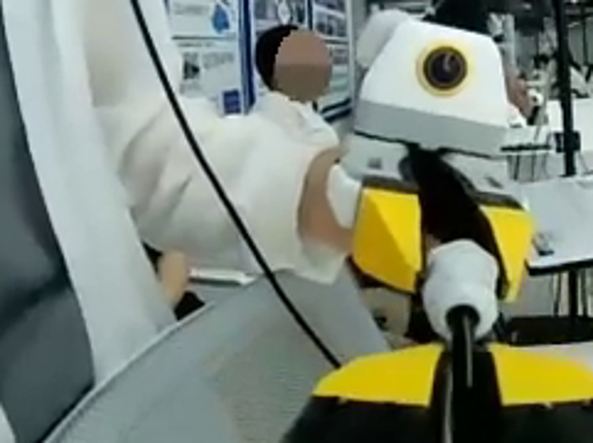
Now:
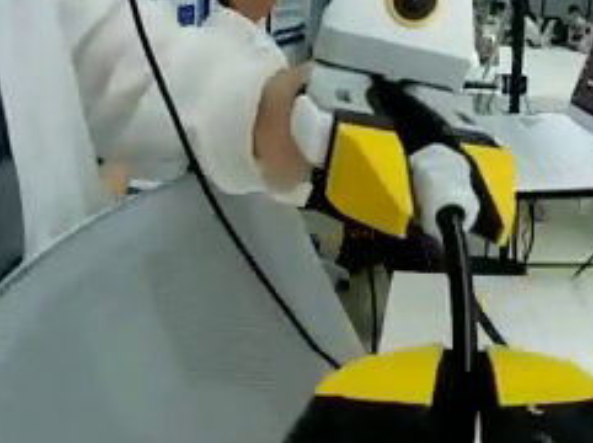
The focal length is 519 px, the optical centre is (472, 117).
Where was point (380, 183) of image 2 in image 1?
moved
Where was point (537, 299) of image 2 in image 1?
out of view
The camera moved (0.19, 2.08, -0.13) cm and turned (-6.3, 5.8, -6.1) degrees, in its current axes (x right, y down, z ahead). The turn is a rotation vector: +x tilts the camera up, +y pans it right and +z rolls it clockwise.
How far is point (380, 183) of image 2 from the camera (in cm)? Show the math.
Same point in image 1: it moved, so can't triangulate
Estimated depth ≈ 15.6 cm
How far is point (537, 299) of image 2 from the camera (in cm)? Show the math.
Same point in image 1: out of view, so can't triangulate
Estimated depth ≈ 60.2 cm
